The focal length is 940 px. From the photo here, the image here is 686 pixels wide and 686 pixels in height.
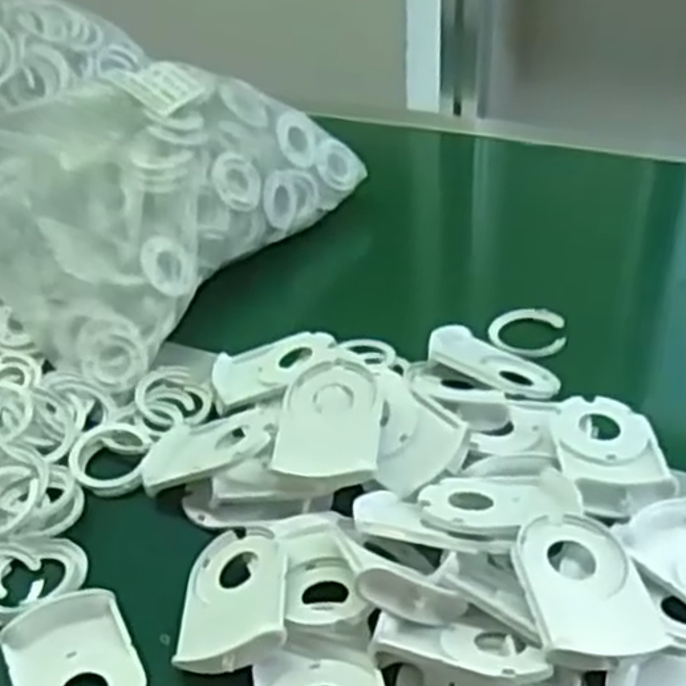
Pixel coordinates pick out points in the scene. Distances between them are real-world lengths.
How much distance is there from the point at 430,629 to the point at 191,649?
0.114m

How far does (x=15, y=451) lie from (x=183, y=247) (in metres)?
0.201

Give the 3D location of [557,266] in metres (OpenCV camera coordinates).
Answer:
(0.482, -0.164, 2.182)

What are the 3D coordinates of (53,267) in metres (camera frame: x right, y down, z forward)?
(-0.201, -0.050, 0.658)

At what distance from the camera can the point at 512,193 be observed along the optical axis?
2.113 meters

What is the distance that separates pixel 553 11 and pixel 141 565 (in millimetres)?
1922

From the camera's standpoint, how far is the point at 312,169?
80.0 centimetres

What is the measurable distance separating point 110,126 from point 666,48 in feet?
5.810

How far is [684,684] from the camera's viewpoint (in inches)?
16.01

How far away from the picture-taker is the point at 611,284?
2.240m

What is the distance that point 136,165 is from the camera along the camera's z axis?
70.6 cm

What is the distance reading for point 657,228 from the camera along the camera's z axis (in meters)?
2.158

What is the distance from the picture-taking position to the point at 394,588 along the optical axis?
42.8cm

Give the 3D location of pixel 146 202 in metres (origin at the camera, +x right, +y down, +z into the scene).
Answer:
(-0.140, -0.097, 0.683)

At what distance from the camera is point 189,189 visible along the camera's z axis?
694 millimetres

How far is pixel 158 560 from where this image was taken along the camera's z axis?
545mm

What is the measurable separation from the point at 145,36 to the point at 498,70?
2.717 feet

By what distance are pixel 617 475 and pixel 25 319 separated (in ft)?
1.327
